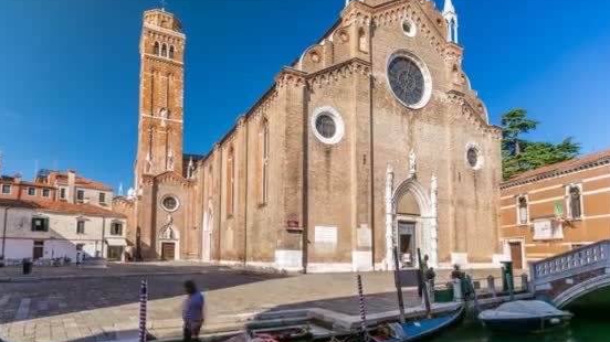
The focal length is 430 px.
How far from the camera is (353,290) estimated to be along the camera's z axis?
14042 mm

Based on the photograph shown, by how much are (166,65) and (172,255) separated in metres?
20.9

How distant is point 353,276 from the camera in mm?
18943

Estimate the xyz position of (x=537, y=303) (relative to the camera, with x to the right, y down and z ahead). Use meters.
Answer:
(6.25, 3.58, 11.30)

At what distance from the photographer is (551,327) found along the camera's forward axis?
440 inches

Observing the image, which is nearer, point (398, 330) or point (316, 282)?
point (398, 330)

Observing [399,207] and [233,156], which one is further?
[233,156]

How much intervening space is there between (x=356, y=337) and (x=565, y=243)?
61.6ft

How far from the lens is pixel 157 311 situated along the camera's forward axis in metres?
9.86

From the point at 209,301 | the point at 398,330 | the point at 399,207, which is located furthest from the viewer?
the point at 399,207

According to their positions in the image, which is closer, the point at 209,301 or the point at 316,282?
the point at 209,301

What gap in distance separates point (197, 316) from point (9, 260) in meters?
33.6

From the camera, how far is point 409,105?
2549 cm

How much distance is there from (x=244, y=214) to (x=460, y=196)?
13.2 meters

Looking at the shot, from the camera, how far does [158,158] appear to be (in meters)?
44.8

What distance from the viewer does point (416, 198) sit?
24.7 metres

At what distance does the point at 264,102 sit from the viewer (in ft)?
79.0

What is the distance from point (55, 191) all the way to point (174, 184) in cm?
1370

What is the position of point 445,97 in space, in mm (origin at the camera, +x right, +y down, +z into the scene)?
(9041, -4714, 27150)

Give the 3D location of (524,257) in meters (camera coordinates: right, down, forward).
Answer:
(13.03, 5.15, 25.01)

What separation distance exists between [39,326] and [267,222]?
13796 mm

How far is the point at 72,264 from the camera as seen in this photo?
111ft

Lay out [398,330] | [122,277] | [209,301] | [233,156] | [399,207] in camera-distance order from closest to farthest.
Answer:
1. [398,330]
2. [209,301]
3. [122,277]
4. [399,207]
5. [233,156]
